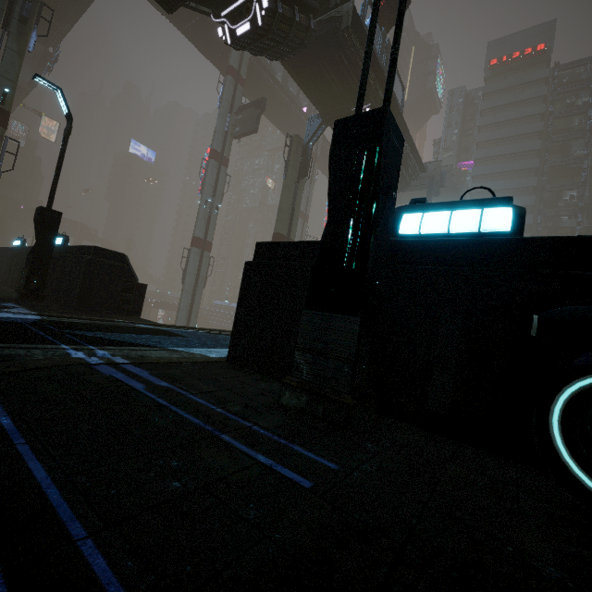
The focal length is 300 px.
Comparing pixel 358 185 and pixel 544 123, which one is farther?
pixel 544 123

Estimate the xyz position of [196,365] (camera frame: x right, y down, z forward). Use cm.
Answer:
(-137, 96, 407)

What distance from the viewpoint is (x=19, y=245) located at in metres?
14.0

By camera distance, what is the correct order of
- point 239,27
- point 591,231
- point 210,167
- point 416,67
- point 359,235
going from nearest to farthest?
point 359,235 → point 239,27 → point 210,167 → point 591,231 → point 416,67

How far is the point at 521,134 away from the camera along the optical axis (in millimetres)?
47438

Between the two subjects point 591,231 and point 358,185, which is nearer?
point 358,185

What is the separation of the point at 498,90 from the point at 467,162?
11.7 metres

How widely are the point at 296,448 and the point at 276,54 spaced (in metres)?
20.2

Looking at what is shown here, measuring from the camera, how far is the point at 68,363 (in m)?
3.04

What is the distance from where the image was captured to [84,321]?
263 inches

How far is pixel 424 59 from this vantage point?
6569 cm

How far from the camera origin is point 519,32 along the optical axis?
164 ft

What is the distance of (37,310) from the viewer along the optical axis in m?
7.20

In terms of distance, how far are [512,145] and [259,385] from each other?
203 ft

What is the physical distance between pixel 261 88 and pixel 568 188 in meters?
46.3

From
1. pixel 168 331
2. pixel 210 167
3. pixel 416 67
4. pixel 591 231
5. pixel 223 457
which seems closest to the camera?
pixel 223 457

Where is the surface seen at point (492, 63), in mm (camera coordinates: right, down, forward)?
(33992, -40230, 51188)

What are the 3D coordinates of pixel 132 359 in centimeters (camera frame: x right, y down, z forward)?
(-204, 79, 370)

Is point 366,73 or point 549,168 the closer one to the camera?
point 366,73

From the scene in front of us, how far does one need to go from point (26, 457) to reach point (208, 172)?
104 feet

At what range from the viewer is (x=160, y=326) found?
27.2 ft

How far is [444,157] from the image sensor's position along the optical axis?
55.3 meters

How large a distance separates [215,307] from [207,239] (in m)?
41.9
